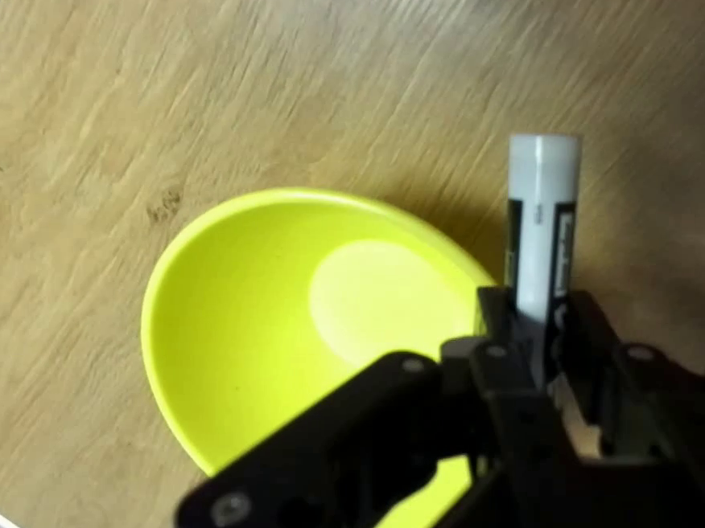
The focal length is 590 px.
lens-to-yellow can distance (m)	yellow can not found
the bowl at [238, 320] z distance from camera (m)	0.30
